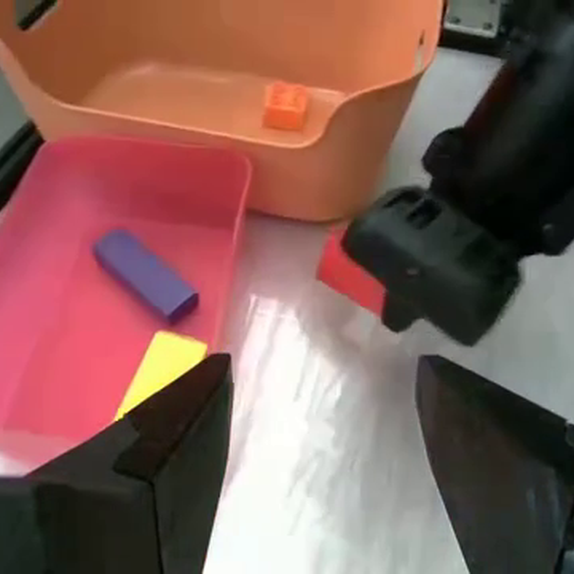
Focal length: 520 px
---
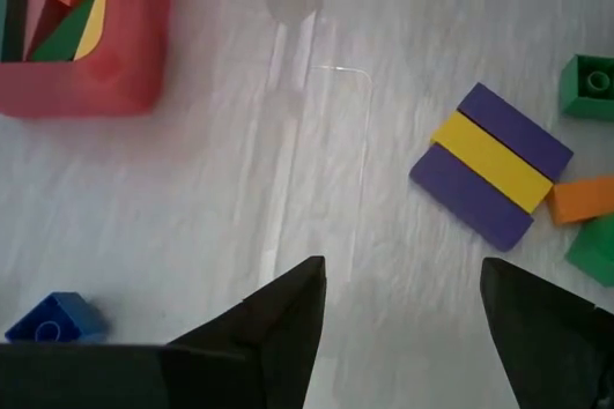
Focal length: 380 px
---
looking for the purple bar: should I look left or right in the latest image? right
